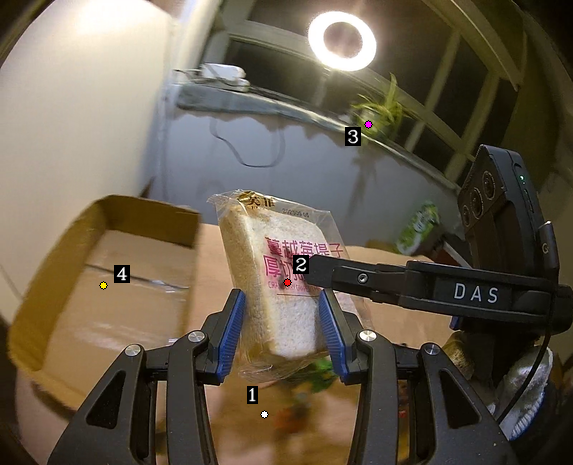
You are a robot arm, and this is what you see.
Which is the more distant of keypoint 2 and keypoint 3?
keypoint 3
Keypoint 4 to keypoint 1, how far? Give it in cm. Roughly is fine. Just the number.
23
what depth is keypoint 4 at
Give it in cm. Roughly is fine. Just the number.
20
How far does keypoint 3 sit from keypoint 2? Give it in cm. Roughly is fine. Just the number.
70
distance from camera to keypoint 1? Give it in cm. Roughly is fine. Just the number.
17
